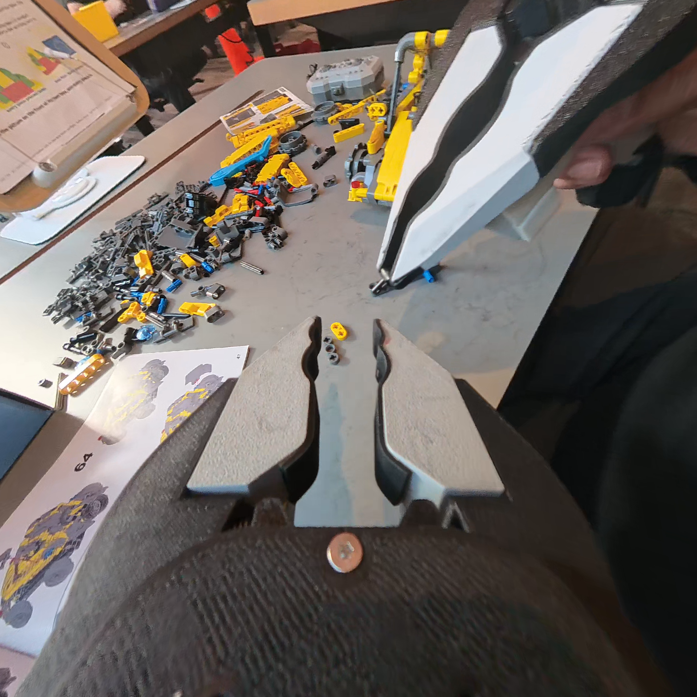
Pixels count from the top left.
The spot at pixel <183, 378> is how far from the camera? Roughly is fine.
22 cm.
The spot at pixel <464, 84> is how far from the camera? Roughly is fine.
12 cm.
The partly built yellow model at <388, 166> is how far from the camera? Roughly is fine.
24 cm.
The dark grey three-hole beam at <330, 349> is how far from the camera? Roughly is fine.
21 cm.
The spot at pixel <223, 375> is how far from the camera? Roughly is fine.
22 cm.
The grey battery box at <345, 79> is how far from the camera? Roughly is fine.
39 cm.
